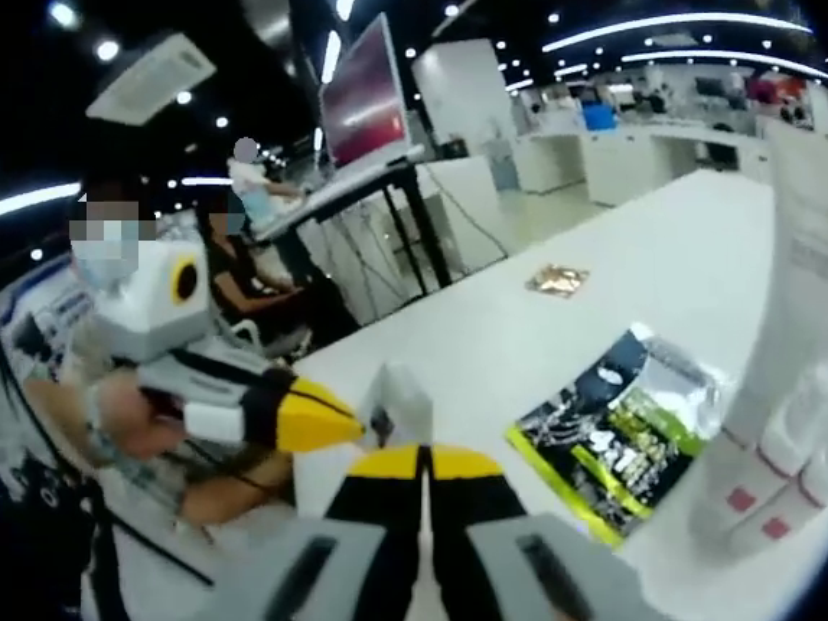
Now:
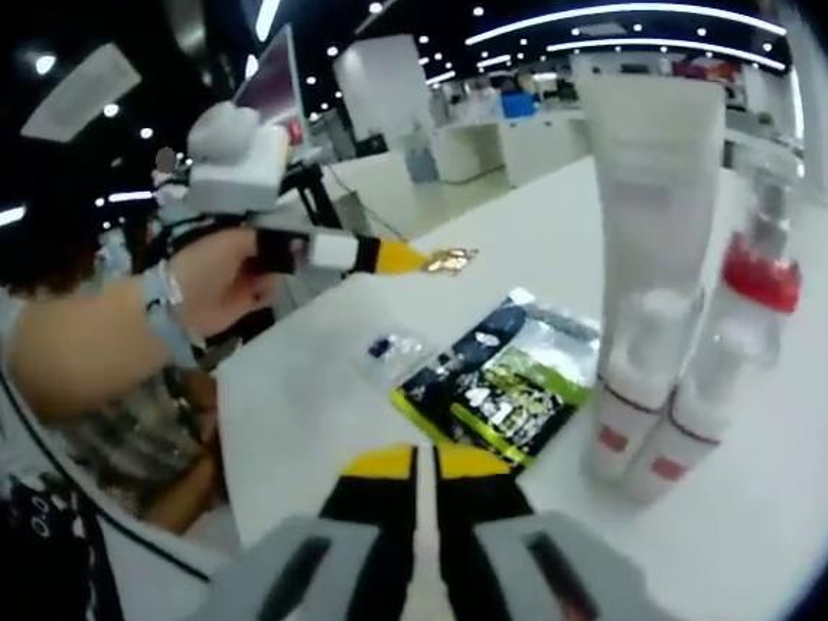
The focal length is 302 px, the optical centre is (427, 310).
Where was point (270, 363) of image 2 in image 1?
[358, 373]
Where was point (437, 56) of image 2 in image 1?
[515, 63]
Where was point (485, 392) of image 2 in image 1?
[609, 436]
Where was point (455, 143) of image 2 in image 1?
[537, 152]
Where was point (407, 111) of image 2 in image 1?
[488, 117]
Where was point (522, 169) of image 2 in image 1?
[605, 185]
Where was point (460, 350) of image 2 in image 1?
[583, 386]
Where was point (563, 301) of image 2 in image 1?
[681, 340]
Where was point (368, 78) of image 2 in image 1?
[448, 81]
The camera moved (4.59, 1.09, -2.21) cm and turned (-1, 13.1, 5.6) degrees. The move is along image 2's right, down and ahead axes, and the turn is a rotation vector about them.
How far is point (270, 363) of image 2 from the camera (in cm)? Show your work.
Match in image 1: (358, 373)
Lens distortion: too large to triangulate
Estimated depth ≈ 31.5 cm
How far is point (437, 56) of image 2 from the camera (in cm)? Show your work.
Match in image 1: (515, 63)
Lens distortion: too large to triangulate
Estimated depth ≈ 362.8 cm
